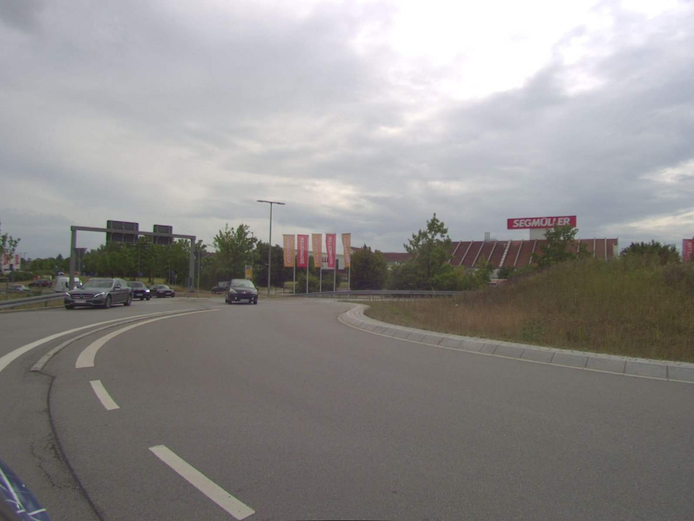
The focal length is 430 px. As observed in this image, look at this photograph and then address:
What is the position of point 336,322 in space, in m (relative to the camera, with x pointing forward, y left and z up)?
(14.55, 0.36, -2.02)

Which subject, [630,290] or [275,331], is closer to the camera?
[275,331]

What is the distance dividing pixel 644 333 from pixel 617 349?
38.7 inches

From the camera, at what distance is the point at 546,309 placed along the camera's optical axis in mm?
14165

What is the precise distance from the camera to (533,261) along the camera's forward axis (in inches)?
2161

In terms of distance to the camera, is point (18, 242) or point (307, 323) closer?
point (307, 323)

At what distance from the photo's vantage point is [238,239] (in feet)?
217

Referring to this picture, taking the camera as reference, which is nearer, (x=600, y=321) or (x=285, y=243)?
(x=600, y=321)

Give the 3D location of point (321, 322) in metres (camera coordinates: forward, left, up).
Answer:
(14.68, 0.87, -2.04)

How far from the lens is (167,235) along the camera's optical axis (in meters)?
47.8

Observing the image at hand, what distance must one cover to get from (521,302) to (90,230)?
41130 millimetres

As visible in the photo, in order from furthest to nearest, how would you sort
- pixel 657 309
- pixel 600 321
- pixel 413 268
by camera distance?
pixel 413 268 → pixel 600 321 → pixel 657 309

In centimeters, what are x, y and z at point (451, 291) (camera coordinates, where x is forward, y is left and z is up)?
(4971, -1200, -348)

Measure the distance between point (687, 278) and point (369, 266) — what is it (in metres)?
65.7

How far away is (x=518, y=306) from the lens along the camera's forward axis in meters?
16.0

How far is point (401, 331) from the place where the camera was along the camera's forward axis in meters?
10.6

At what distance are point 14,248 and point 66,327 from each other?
1421 cm

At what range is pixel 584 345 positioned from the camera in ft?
33.8

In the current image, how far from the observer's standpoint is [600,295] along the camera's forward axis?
539 inches

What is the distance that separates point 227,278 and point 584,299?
2379 inches

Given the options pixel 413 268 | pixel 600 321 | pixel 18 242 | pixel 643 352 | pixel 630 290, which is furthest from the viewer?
pixel 413 268

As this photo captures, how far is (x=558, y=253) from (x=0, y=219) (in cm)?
5136

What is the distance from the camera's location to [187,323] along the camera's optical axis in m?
14.4
